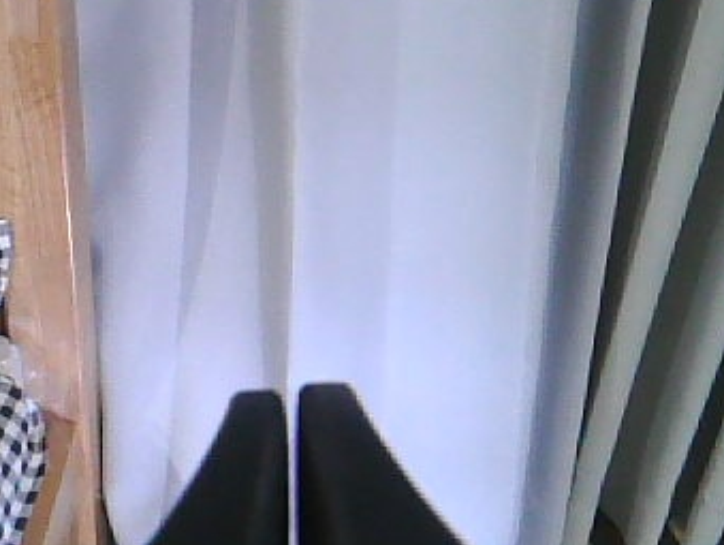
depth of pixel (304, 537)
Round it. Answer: I'd say 0.10 m.
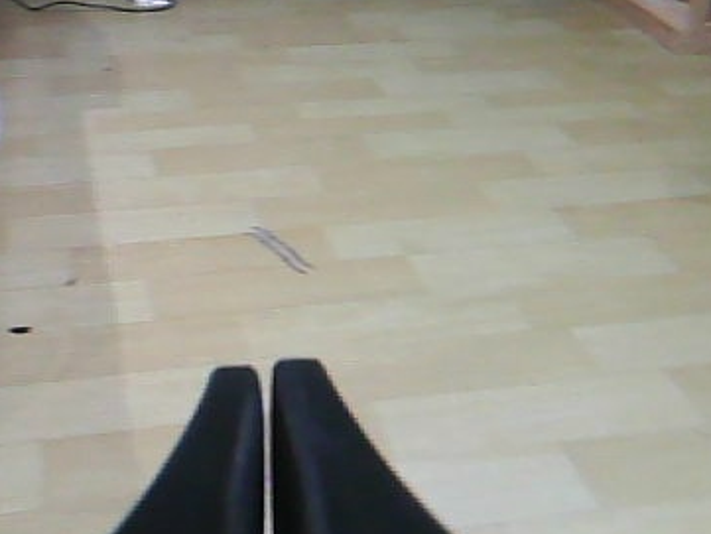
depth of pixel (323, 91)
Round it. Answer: I'd say 2.45 m.
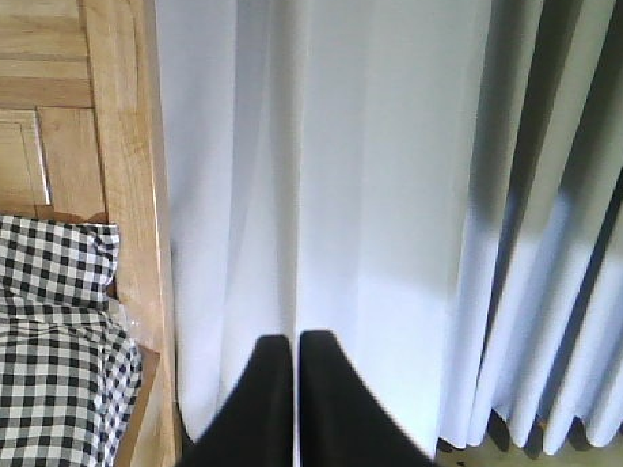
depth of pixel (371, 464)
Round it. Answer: I'd say 0.08 m.
